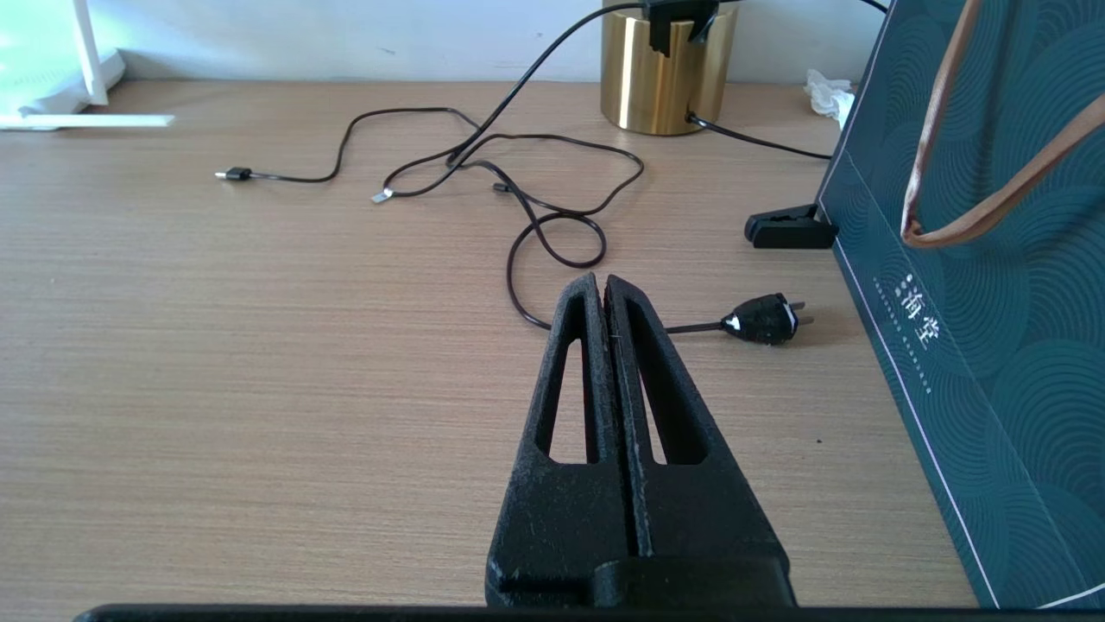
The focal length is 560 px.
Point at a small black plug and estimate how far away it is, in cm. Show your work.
Location: (761, 322)
Endpoints: (754, 298), (777, 344)
Size in the image = √((777 - 754)² + (344 - 298)²) = 51 px
Actual size ≈ 3.1 cm
Depth = focal length · actual size / size in the image = 560 · 3.1 / 51 = 34.0 cm
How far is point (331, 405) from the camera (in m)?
0.32
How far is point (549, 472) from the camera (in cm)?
7.9
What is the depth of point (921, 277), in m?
0.30
